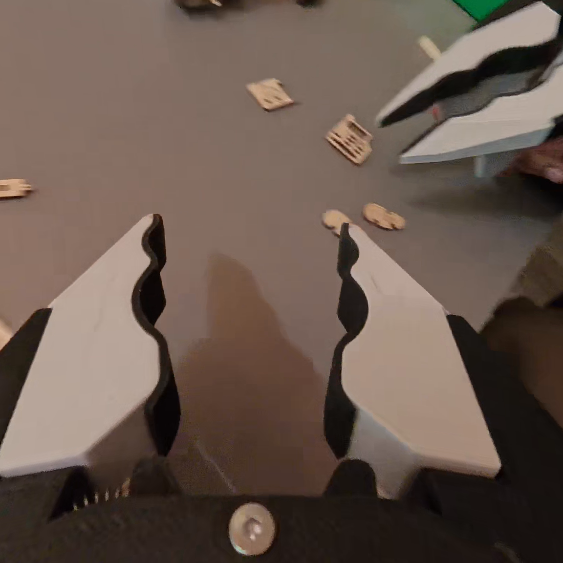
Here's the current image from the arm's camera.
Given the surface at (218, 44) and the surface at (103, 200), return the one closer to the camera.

The surface at (103, 200)

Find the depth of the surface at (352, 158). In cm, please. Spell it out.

Twenty-six centimetres

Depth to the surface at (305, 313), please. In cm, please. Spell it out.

Twenty centimetres

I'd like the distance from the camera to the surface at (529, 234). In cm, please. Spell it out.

Thirty centimetres

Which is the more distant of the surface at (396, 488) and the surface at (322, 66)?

The surface at (322, 66)

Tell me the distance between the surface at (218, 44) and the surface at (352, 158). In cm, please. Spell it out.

Twelve centimetres

